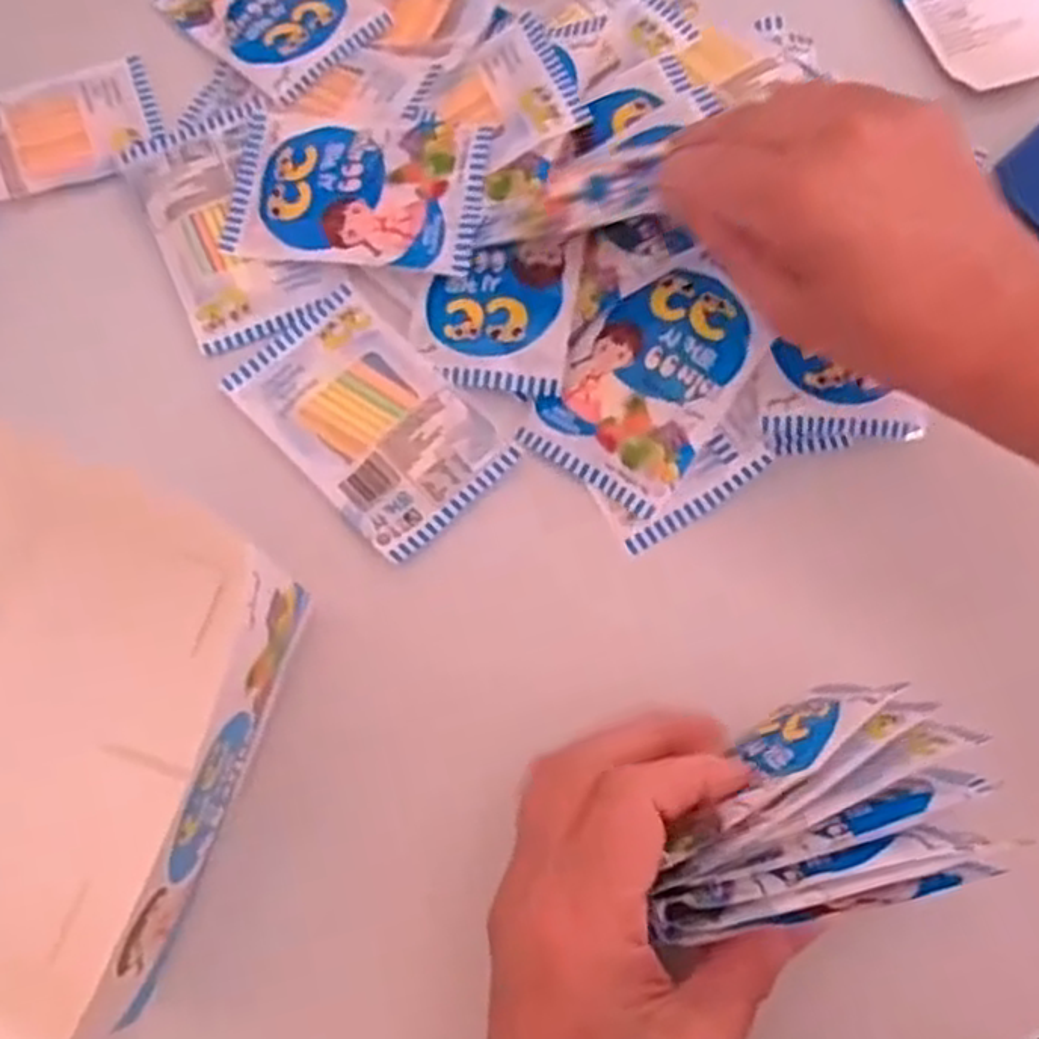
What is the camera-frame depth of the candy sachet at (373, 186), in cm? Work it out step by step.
Opposite edges: (234, 182), (484, 202)
Physical size parallel to the image plane ≈ 10.0 cm
Apparent size = √((484 - 234)² + (202 - 182)²) = 251 px
Focal length ≈ 1010 px
Distance from the camera = focal length × physical size / apparent size = 1010 × 10.0 / 251 = 40.2 cm
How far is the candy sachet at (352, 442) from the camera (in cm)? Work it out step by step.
Opposite edges: (299, 324), (472, 503)
Physical size parallel to the image plane ≈ 9.5 cm
Apparent size = √((472 - 299)² + (503 - 324)²) = 249 px
Distance from the camera = focal length × physical size / apparent size = 1010 × 9.5 / 249 = 38.5 cm
